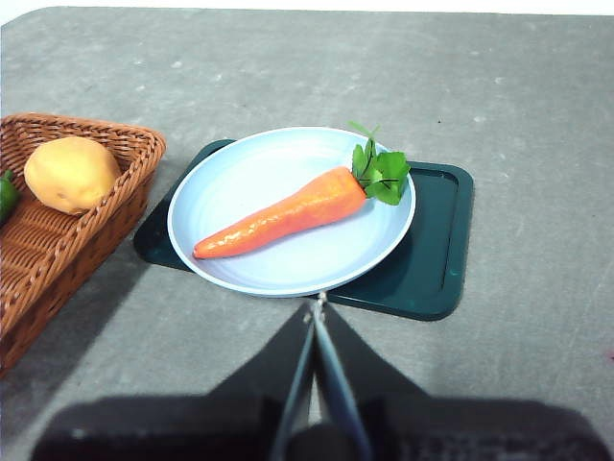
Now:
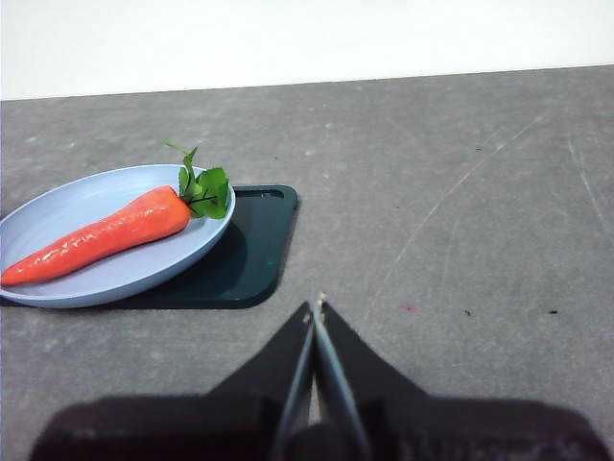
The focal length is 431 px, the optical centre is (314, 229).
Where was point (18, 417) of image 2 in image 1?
hidden
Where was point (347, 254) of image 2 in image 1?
[537, 272]
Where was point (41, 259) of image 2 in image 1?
[231, 238]
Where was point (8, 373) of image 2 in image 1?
[209, 349]
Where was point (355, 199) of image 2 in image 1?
[540, 195]
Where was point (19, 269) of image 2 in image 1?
[211, 244]
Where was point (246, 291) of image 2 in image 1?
[429, 303]
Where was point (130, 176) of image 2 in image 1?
[296, 139]
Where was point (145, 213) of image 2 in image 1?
[325, 199]
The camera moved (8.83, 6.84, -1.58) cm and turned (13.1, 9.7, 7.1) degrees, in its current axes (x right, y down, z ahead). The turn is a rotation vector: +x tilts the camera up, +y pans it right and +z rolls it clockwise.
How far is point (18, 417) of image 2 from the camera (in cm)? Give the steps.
Same point in image 1: hidden, so can't triangulate
Depth ≈ 24.7 cm
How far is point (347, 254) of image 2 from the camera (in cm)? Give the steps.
Same point in image 1: (537, 272)
Lens distortion: small
Corrected for the turn = (537, 272) rotated by (-13.1, -9.7, -7.1) degrees = (468, 345)
Parallax in x = 468 − 347 = 121 px
Pixels from centre = 468 − 314 = 154 px
Depth = (focal length × move right − pixels from centre × move ahead) / parallax = (431 × 8.83 − 154 × (-1.58)) / 121 = (3805.73 − (-243.32)) / 121 = 4049.05 / 121 = 33.5 cm
